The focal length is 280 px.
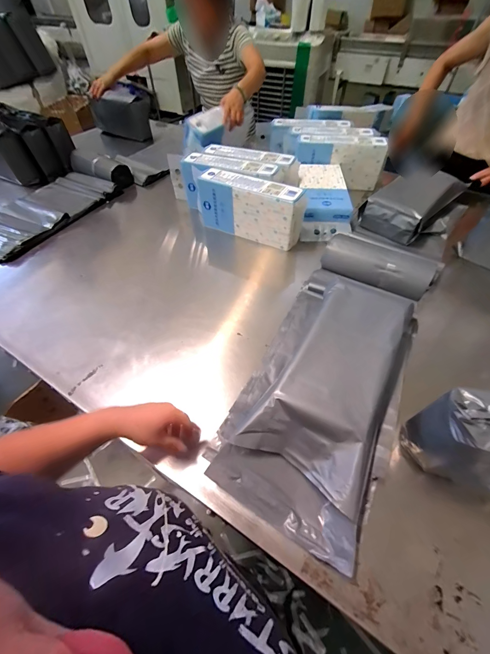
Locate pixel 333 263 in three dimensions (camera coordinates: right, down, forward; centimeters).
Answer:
(25.0, -17.9, 77.3)

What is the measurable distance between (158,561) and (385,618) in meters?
0.380

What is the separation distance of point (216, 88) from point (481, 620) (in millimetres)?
2066

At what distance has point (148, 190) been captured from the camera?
45.47 inches

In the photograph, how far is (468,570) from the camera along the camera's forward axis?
15.83 inches

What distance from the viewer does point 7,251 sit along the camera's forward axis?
32.88 inches

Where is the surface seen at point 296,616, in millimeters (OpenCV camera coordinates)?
(190, 1062, 1005)

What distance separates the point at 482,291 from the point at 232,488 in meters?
0.894

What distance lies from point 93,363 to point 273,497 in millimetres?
477

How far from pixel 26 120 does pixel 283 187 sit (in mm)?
1122

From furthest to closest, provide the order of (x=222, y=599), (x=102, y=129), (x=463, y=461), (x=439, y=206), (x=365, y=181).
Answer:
(x=102, y=129)
(x=365, y=181)
(x=439, y=206)
(x=463, y=461)
(x=222, y=599)

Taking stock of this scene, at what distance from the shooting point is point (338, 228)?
0.870 metres

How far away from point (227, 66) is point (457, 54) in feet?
3.274

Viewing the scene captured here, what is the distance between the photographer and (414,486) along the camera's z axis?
0.475m

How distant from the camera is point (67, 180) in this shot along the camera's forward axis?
1083mm

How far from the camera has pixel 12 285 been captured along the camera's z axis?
0.804 metres

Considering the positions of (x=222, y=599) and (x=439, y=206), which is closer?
(x=222, y=599)

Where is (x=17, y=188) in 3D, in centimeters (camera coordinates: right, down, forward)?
(-90.0, -54.8, 110.5)

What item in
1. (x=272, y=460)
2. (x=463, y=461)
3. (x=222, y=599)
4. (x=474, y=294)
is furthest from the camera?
(x=474, y=294)

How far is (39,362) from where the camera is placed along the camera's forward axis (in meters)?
0.627

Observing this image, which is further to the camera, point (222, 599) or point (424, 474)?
point (424, 474)

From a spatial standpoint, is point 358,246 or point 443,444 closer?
point 443,444

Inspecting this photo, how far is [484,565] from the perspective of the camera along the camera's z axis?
399 mm
